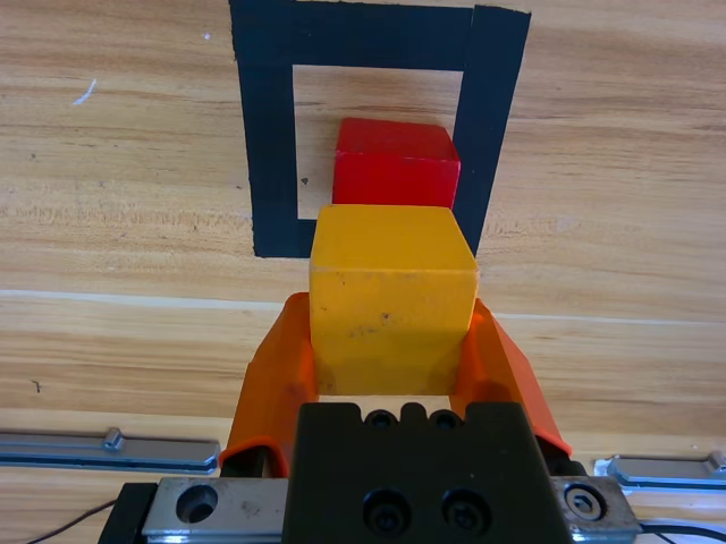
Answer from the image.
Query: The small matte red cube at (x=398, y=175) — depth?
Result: approximately 14.1 cm
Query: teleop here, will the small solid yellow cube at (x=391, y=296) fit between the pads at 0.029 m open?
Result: no
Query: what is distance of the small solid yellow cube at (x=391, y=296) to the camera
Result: approximately 11.0 cm
